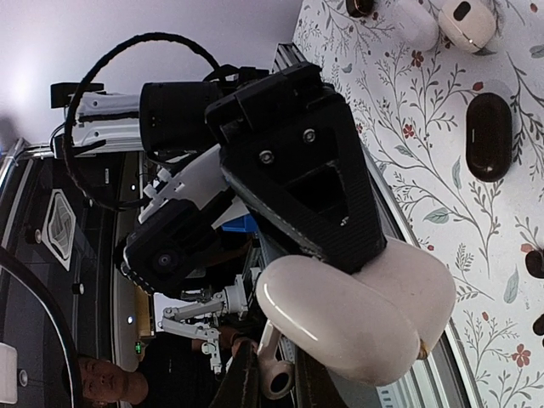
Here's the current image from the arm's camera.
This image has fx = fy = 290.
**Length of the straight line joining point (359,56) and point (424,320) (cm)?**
around 36.0 cm

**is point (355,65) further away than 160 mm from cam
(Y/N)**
Y

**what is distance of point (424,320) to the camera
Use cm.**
around 6.7 cm

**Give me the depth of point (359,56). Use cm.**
around 33.9 cm

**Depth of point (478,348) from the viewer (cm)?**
around 18.7 cm

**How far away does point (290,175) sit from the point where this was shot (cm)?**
around 12.5 cm

